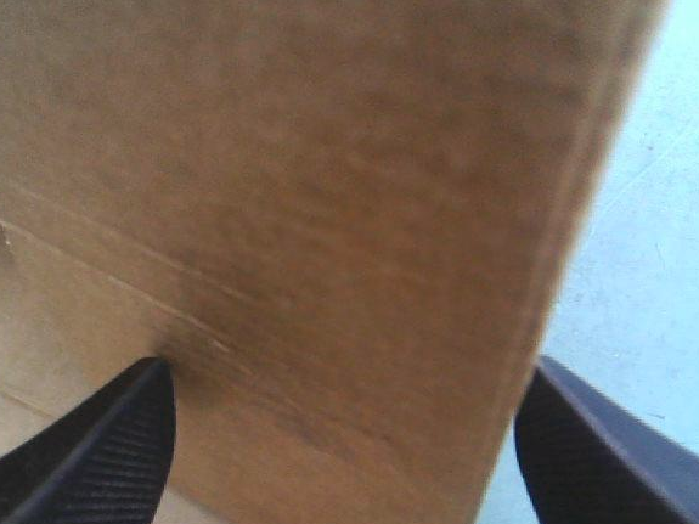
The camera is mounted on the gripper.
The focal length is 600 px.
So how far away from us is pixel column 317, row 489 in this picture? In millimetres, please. 145 millimetres
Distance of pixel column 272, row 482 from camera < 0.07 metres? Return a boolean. false
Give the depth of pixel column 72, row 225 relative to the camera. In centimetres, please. 11.3 centimetres
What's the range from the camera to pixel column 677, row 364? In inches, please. 8.6 inches
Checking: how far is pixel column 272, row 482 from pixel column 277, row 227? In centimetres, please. 9.2 centimetres
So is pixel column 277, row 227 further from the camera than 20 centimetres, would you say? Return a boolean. false
